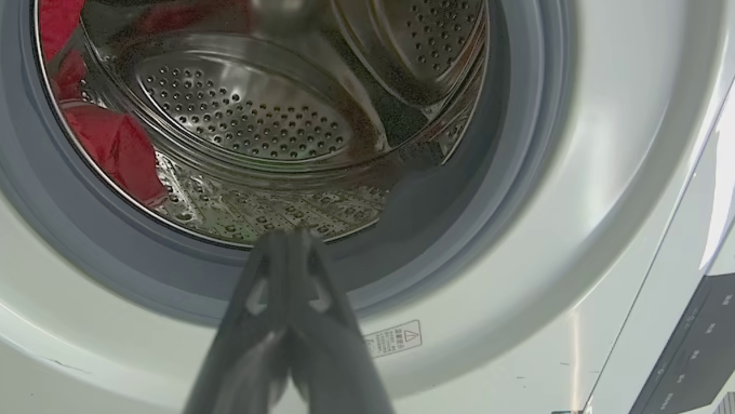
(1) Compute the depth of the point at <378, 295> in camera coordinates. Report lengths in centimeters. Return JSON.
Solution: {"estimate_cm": 38.5}
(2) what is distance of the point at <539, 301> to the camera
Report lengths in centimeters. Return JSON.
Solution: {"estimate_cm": 38.8}
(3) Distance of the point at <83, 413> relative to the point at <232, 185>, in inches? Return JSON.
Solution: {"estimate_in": 15.3}
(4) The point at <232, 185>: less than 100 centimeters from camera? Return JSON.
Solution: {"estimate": true}
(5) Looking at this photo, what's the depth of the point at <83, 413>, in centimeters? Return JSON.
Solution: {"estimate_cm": 41.0}
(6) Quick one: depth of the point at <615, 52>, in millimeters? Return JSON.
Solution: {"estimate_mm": 307}
